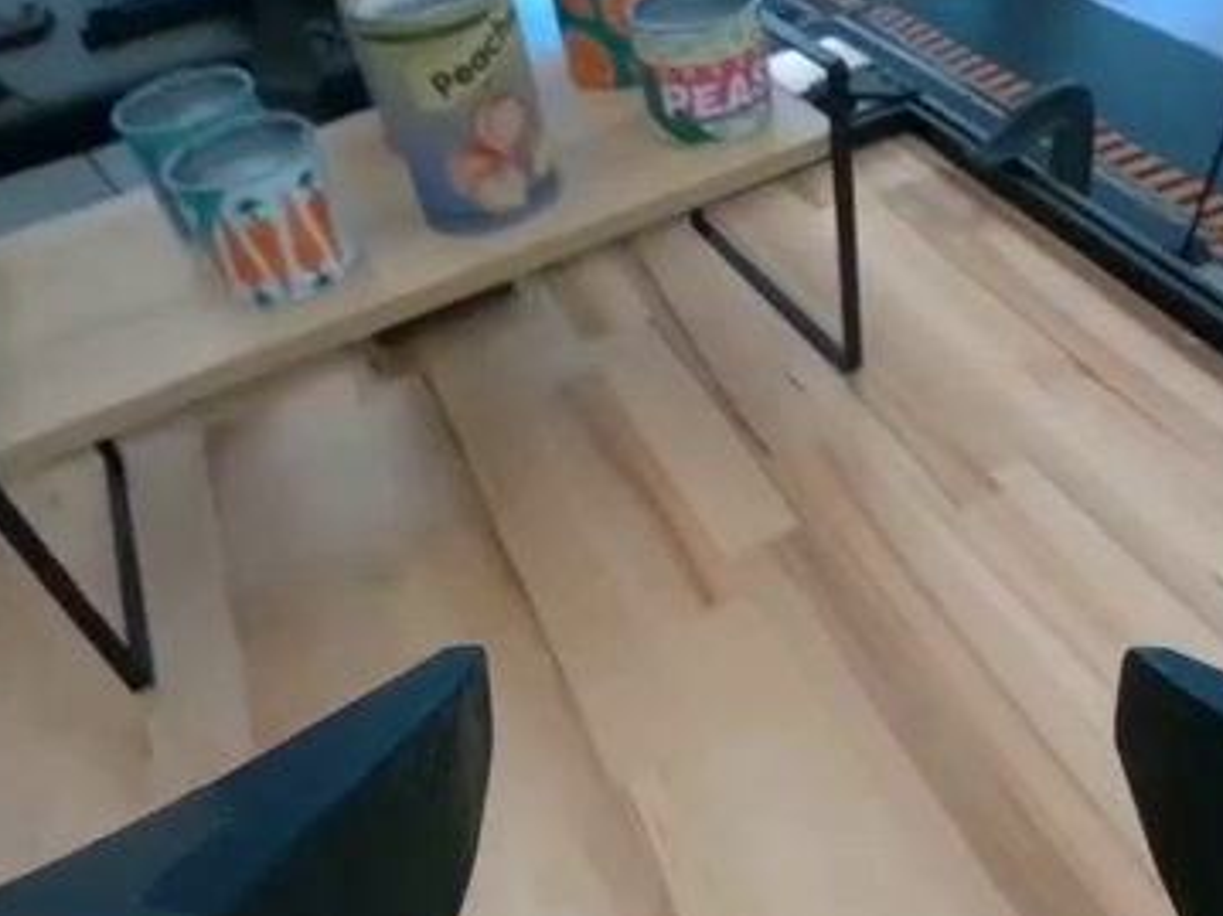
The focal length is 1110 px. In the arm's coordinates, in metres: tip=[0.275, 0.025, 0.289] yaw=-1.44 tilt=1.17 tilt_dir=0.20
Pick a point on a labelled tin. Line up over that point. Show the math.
Labelled tin: at (434, 25)
Where the gripper would land: below the picture
Error right in the picture ≈ -0.136 m
Error up in the picture ≈ 0.378 m
Picture right, in the arm's axes = (cos(yaw), sin(yaw)) = (cos(-1.44), sin(-1.44)) = (0.130, -0.991)
Picture up, in the arm's axes = (-sin(yaw), cos(yaw)) = (0.991, 0.130)
Move = error right × picture right + error up × picture up = -0.136 × (0.130, -0.991) + 0.378 × (0.991, 0.130) = (0.357, 0.184) m
New position = tip + move = (0.275, 0.025) + (0.357, 0.184) = (0.632, 0.209) m
Length of the move = √(0.357² + 0.184²) = 0.402 m
Lined up before moving (within 0.02 m)? 0.402 ≥ 0.02, so no
